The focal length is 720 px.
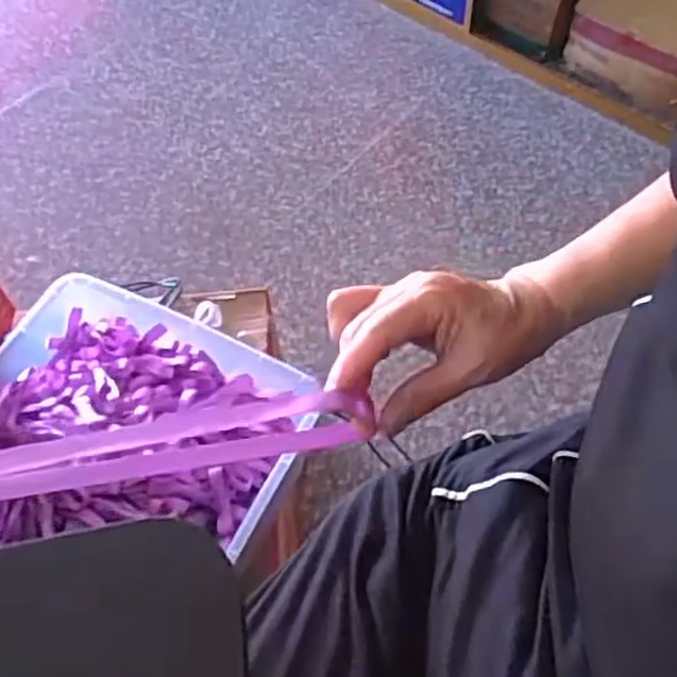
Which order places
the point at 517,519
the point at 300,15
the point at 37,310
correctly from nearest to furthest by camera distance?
1. the point at 517,519
2. the point at 37,310
3. the point at 300,15

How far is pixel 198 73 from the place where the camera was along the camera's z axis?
1494 mm

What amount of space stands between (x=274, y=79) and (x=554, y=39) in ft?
1.95

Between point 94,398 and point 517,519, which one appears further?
point 94,398

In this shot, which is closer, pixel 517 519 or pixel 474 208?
pixel 517 519

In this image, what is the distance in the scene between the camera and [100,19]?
63.35 inches

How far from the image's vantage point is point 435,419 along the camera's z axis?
1077 mm

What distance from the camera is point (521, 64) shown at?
1445 mm

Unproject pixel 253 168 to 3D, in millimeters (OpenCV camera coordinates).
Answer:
(-160, -324, 1342)

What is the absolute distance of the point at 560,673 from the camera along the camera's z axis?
33.3 centimetres

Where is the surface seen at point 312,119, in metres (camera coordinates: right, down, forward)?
(-0.052, -0.439, 1.395)

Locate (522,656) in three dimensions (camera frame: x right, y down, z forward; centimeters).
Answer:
(8.4, 13.8, 35.0)

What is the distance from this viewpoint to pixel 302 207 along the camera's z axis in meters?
1.29

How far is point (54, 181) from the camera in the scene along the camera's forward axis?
134.3 cm

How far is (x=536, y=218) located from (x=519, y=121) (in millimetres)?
270

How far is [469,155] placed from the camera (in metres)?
1.35

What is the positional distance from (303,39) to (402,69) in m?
0.25

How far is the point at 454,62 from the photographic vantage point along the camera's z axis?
147.8 cm

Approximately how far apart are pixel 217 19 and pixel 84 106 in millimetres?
368

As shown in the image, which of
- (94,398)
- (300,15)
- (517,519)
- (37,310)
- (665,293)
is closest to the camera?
(665,293)

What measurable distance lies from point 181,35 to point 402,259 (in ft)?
2.54

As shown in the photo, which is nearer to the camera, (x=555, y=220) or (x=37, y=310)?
(x=37, y=310)

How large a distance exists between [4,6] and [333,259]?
1088 mm
